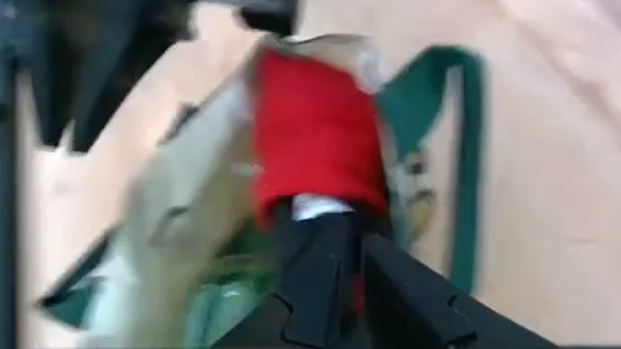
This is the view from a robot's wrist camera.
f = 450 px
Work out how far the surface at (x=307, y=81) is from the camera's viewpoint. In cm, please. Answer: 20.3 centimetres
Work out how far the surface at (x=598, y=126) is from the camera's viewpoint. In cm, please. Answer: 28.8 centimetres
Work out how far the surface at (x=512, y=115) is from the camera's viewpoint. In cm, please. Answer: 31.2 centimetres
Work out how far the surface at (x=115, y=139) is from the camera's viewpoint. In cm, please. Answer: 45.3 centimetres
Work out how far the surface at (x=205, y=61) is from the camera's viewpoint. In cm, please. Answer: 44.8 centimetres
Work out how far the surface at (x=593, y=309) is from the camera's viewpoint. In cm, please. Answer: 25.2 centimetres
